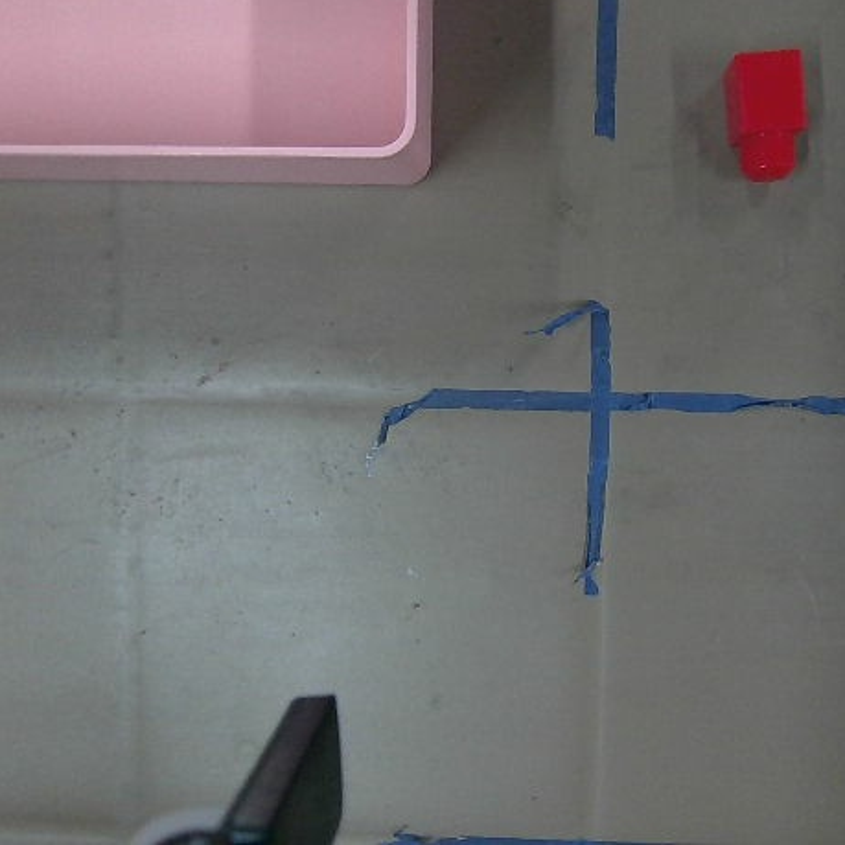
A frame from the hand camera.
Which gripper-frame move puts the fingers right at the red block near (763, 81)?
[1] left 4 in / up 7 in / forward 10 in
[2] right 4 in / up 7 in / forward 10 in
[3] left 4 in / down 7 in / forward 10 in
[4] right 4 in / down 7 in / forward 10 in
2
